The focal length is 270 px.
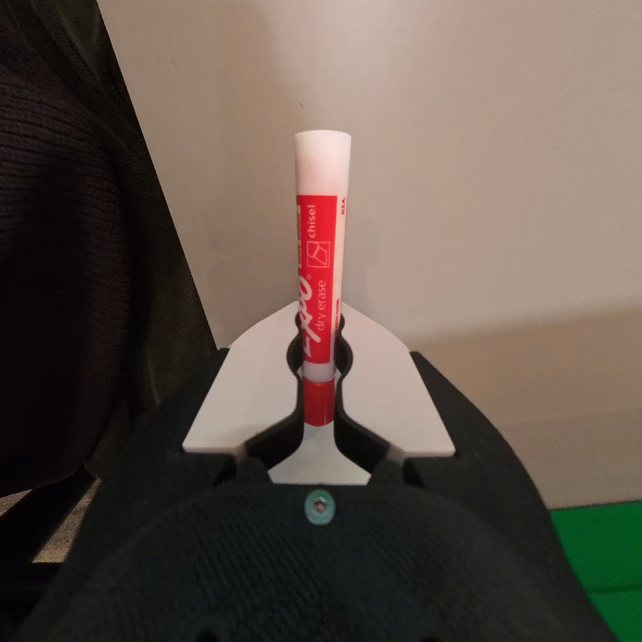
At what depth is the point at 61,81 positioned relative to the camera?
0.560 feet

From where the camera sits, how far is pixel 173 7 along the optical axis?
13.3 centimetres

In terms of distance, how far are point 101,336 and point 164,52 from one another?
0.575 ft

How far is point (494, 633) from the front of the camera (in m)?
0.04

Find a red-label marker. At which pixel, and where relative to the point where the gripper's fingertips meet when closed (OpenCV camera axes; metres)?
(321, 250), offset (0.000, -0.018, -0.052)

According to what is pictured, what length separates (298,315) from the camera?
11.6 cm

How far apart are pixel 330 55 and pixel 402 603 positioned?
0.655ft

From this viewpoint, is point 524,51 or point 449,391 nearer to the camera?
point 449,391

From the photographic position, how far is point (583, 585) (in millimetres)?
143

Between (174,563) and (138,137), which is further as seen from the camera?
(138,137)

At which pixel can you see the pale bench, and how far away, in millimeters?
[486,174], 145 millimeters

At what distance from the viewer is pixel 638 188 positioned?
14.4cm

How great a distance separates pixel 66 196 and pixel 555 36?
273 mm

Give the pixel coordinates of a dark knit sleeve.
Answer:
[69, 208]

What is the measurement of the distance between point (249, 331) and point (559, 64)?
7.76 inches

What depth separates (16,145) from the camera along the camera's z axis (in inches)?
5.40

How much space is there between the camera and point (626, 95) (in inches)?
5.29

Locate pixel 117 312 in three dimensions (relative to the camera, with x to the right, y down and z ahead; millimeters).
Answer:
(-146, -6, 194)

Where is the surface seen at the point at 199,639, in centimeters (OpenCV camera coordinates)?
(-1.7, 4.4, 3.7)

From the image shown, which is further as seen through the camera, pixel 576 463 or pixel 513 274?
pixel 576 463
